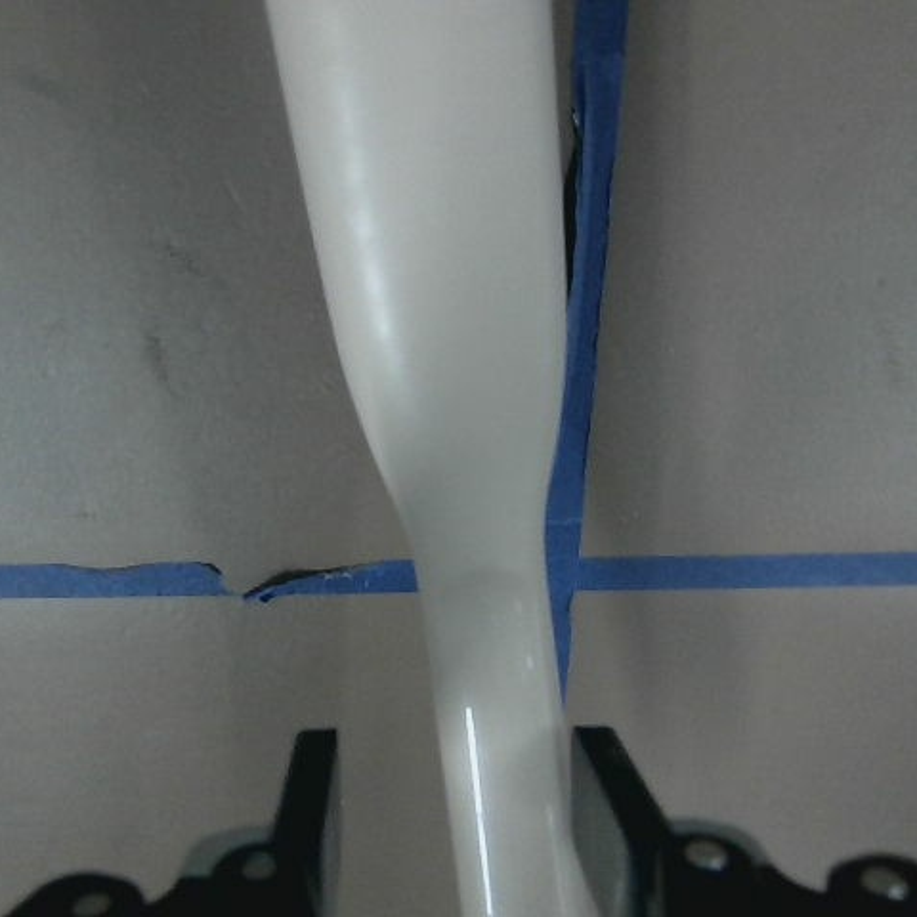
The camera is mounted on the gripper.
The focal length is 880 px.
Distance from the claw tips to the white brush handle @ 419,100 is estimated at 115 millimeters.
